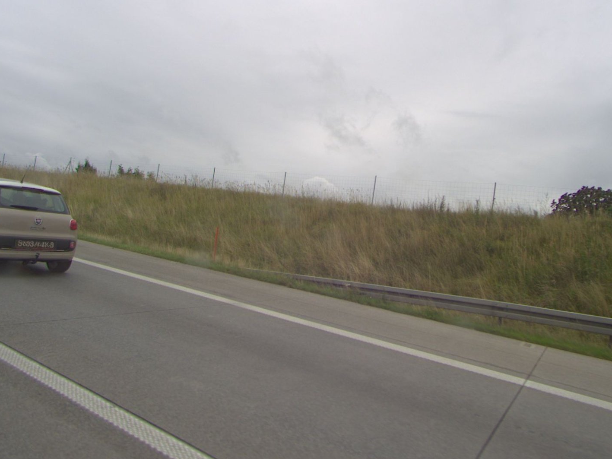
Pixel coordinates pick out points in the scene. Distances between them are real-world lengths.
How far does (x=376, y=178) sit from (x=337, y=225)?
318 cm

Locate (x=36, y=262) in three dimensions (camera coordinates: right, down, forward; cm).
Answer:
(-405, 49, 681)

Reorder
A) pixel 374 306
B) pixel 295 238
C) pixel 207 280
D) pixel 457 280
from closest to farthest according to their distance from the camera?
pixel 374 306, pixel 207 280, pixel 457 280, pixel 295 238

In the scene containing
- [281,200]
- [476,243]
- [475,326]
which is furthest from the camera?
[281,200]

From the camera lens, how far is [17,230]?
677 cm

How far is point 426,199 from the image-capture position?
1764 cm

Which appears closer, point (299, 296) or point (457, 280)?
point (299, 296)

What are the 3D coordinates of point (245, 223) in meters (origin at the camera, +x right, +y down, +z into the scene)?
(-2.67, -0.24, 19.60)

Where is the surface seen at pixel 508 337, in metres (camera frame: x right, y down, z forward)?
(3.82, 1.96, 7.74)

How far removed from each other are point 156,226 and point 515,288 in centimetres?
1668

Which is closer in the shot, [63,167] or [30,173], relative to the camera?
[63,167]

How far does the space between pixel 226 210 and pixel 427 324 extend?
1526 cm

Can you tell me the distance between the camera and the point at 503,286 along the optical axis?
12153 mm

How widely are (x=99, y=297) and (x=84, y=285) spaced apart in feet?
3.59

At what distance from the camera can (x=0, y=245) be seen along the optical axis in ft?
22.2

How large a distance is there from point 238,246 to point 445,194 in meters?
8.93

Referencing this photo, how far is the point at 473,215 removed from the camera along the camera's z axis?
15.3 meters

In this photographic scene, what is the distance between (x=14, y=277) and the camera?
24.3 ft

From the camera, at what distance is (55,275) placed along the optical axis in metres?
8.56

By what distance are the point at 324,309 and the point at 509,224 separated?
31.9ft

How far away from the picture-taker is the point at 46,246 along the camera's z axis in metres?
6.89

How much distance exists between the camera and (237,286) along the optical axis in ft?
33.0

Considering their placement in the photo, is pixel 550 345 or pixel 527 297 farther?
pixel 527 297
